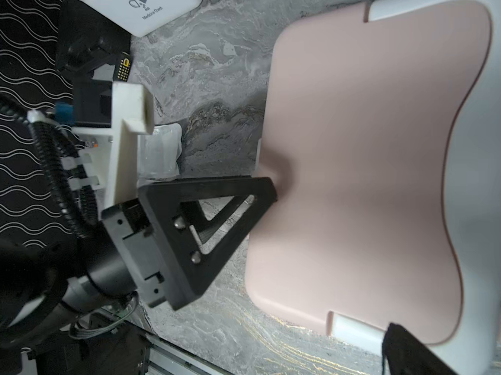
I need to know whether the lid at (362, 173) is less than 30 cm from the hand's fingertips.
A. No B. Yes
B. Yes

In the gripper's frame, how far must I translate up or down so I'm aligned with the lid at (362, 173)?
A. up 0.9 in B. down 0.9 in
A. up 0.9 in

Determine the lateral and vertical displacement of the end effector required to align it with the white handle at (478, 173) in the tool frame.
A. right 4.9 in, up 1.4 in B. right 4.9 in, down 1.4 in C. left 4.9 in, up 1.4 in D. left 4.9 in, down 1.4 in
A. right 4.9 in, up 1.4 in

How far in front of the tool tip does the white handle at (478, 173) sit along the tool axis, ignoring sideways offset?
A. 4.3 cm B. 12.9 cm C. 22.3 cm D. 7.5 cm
D. 7.5 cm

